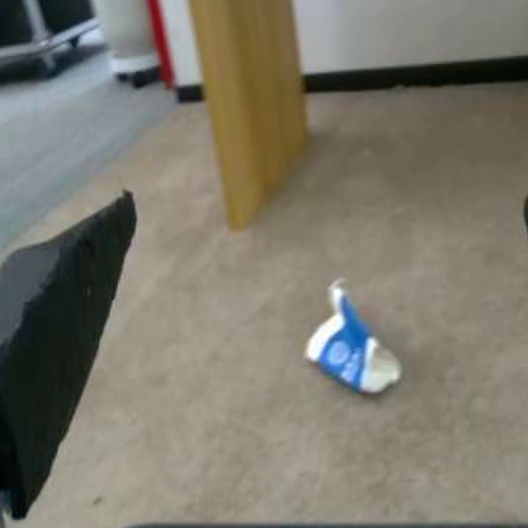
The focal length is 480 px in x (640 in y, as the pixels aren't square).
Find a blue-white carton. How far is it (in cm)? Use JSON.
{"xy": [351, 344], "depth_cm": 60.2}
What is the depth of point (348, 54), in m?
1.378
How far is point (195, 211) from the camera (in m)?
1.033
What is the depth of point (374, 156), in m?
1.067
